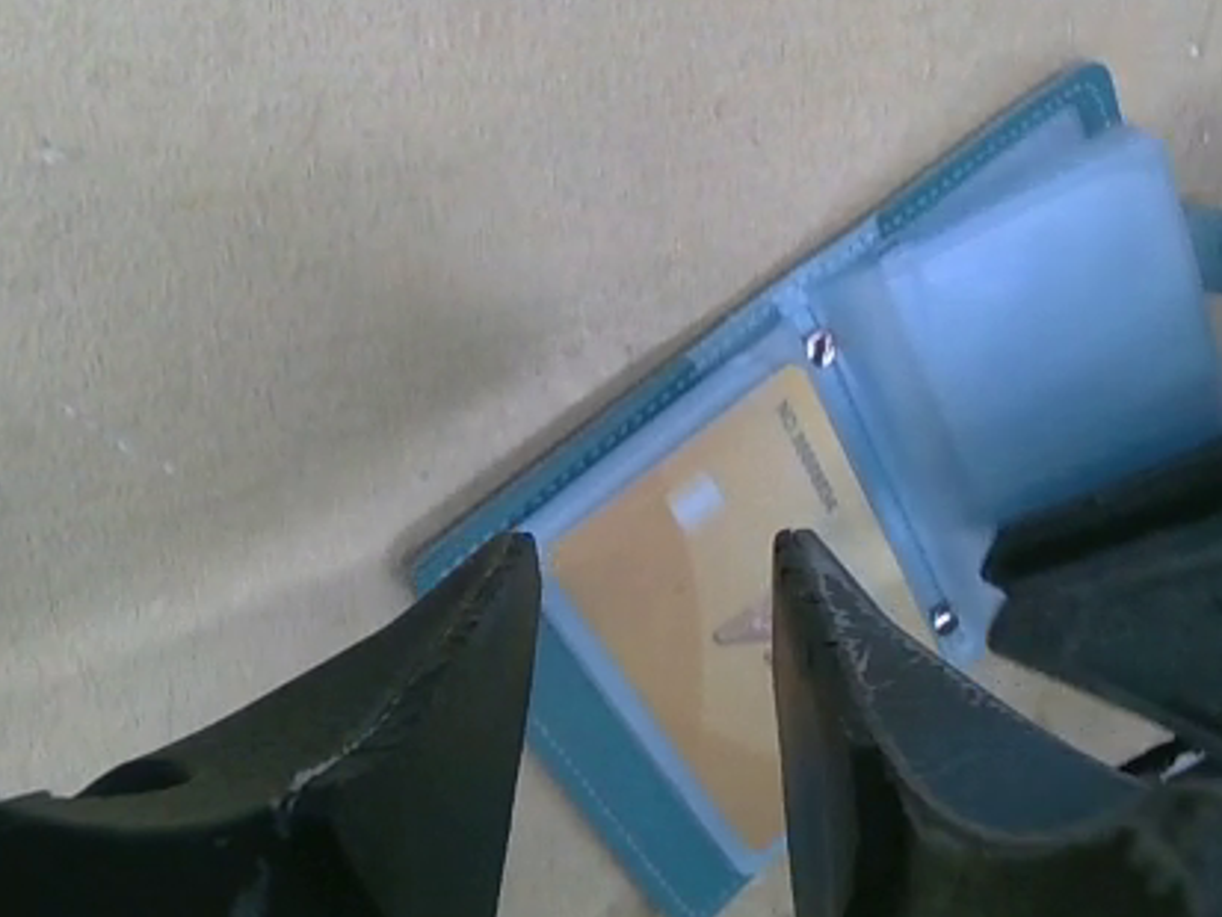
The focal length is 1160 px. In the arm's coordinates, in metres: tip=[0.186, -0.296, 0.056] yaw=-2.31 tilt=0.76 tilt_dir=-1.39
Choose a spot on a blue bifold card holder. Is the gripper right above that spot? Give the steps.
Blue bifold card holder: at (992, 350)
Going straight down, the gripper lands at: (526, 458)
Error right in the picture ≈ 0.083 m
Error up in the picture ≈ 0.012 m
Picture right, in the arm's axes = (cos(yaw), sin(yaw)) = (cos(-2.31), sin(-2.31)) = (-0.674, -0.739)
Picture up, in the arm's axes = (-sin(yaw), cos(yaw)) = (0.739, -0.674)
Move = error right × picture right + error up × picture up = 0.083 × (-0.674, -0.739) + 0.012 × (0.739, -0.674) = (-0.047, -0.069) m
Target = tip + move = (0.186, -0.296) + (-0.047, -0.069) = (0.139, -0.365) m
Length of the move = √((-0.047)² + (-0.069)²) = 0.083 m
Lined up (within 0.02 m)? 0.083 ≥ 0.02, so no
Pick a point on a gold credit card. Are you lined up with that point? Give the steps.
Gold credit card: at (664, 572)
Going straight down, the gripper lands at: (526, 458)
Error right in the picture ≈ 0.024 m
Error up in the picture ≈ -0.024 m
Picture right, in the arm's axes = (cos(yaw), sin(yaw)) = (cos(-2.31), sin(-2.31)) = (-0.674, -0.739)
Picture up, in the arm's axes = (-sin(yaw), cos(yaw)) = (0.739, -0.674)
Move = error right × picture right + error up × picture up = 0.024 × (-0.674, -0.739) + (-0.024) × (0.739, -0.674) = (-0.034, -0.002) m
Target = tip + move = (0.186, -0.296) + (-0.034, -0.002) = (0.152, -0.298) m
Length of the move = √((-0.034)² + (-0.002)²) = 0.034 m
Lined up (within 0.02 m)? 0.034 ≥ 0.02, so no
